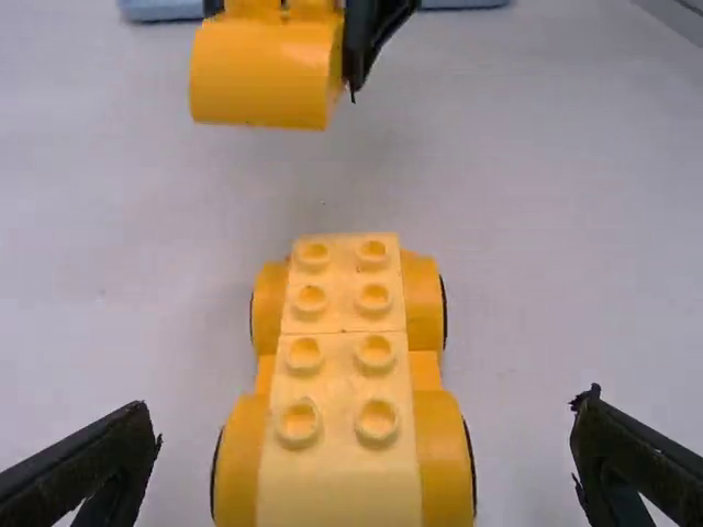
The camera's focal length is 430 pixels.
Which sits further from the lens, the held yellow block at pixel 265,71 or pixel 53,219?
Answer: pixel 53,219
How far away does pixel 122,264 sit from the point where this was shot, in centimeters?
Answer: 18.2 cm
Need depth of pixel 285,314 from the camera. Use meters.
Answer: 0.110 m
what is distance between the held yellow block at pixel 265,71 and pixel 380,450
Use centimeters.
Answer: 8.5 cm
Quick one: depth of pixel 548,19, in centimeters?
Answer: 37.8 cm
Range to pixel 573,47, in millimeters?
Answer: 331 mm
